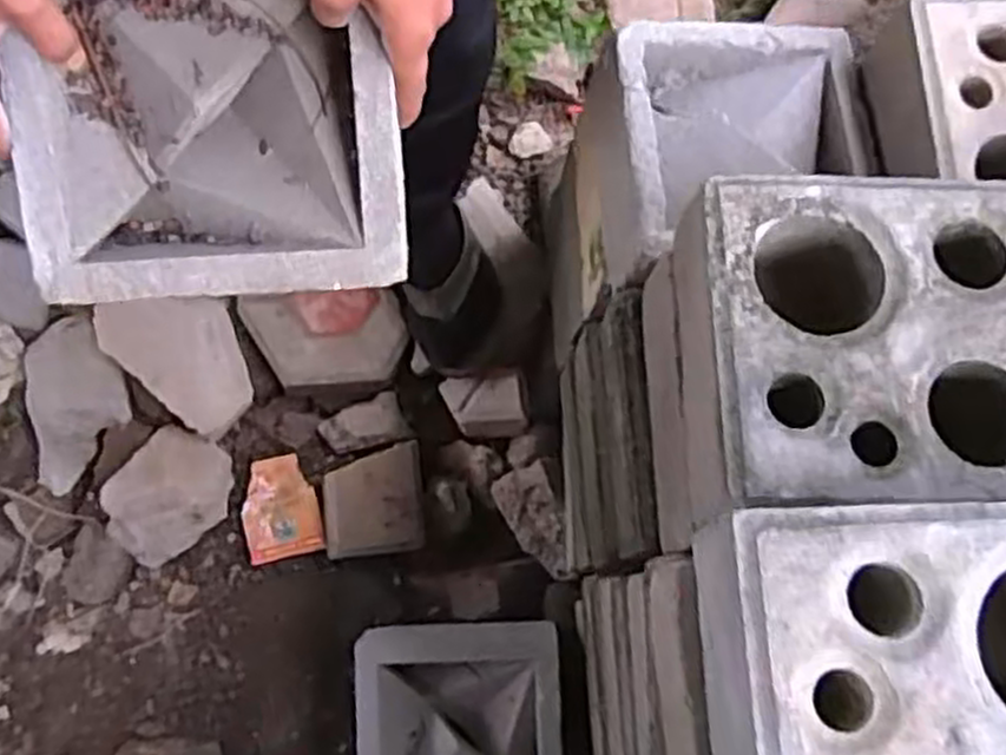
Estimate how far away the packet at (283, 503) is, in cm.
106.0
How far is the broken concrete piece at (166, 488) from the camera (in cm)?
103.0
